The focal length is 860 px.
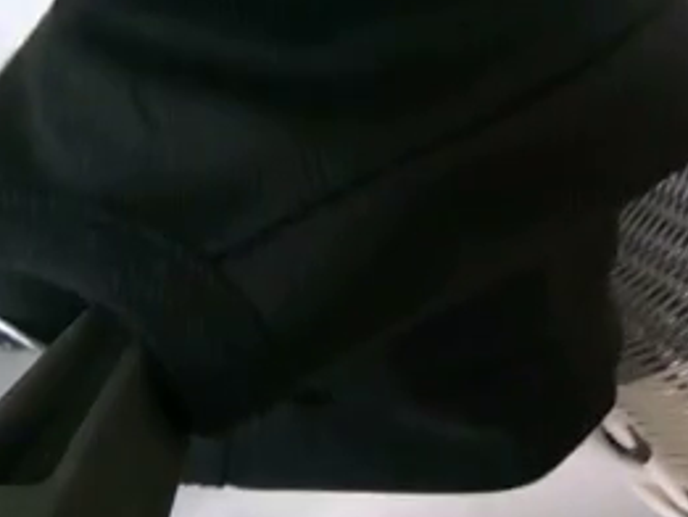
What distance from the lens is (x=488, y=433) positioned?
0.596 ft

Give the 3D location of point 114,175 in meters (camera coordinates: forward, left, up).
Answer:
(0.124, 0.030, 0.011)

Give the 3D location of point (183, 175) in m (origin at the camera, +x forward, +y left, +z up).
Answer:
(0.121, 0.021, 0.011)

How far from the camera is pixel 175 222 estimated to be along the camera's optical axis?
0.403ft

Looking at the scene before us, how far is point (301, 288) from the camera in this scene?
125 millimetres

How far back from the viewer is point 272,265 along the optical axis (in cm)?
12.3

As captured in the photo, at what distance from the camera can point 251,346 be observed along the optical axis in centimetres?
12.7

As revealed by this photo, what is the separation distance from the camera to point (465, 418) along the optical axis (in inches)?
7.09

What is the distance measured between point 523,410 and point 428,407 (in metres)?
0.022

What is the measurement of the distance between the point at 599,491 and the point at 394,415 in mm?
646

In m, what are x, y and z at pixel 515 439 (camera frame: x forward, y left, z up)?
(0.184, -0.038, -0.040)

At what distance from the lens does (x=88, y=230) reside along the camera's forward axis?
0.410 ft

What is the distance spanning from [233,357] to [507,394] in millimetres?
75

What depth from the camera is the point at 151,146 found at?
0.399 ft

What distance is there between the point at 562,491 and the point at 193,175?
694 mm

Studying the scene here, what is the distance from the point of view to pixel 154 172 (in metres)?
0.122
